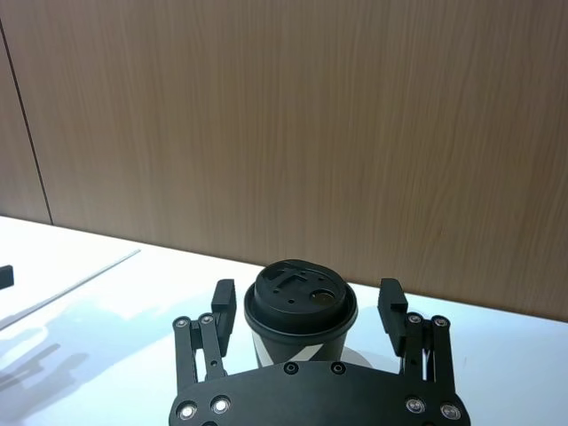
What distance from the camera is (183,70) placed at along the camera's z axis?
0.445 meters

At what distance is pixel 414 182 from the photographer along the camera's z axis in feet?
1.337

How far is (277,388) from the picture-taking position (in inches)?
4.33

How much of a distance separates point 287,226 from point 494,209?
0.251 meters

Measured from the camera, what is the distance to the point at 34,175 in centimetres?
60.2

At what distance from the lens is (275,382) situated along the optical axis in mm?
112

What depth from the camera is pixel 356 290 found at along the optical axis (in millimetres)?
464

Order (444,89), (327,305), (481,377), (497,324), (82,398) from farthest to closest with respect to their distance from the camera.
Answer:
(497,324) → (444,89) → (481,377) → (82,398) → (327,305)

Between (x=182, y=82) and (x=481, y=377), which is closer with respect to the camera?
(x=481, y=377)

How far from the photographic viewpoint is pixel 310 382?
0.366 feet

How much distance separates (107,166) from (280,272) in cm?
38.8

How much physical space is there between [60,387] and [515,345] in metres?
0.460

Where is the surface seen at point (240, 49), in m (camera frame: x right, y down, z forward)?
(-0.054, -0.195, 0.413)

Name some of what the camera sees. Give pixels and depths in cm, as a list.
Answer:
- cup (300, 310): 25.4 cm

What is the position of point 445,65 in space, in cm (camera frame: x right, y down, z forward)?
(16.4, -15.2, 35.4)

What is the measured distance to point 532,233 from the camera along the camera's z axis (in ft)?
1.273

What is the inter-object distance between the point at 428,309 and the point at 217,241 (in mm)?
306

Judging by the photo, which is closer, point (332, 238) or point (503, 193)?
point (503, 193)
